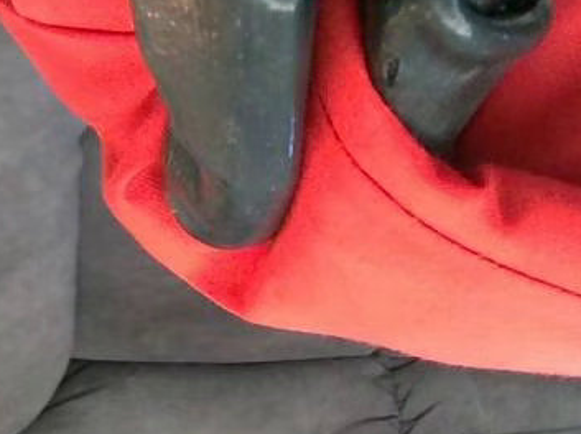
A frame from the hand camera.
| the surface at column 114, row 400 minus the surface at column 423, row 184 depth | 71.4 cm |
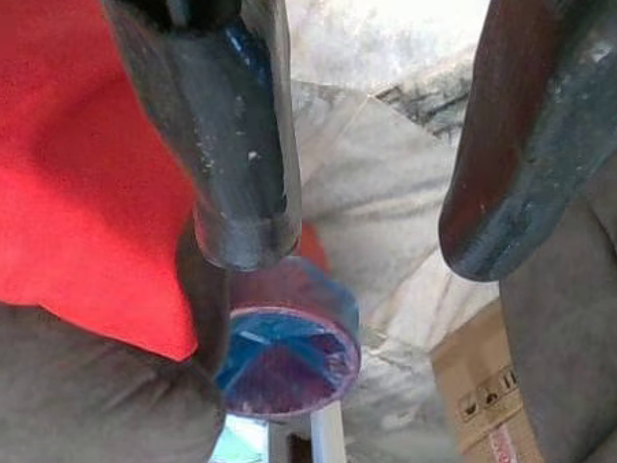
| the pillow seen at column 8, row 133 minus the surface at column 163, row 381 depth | -7.3 cm |
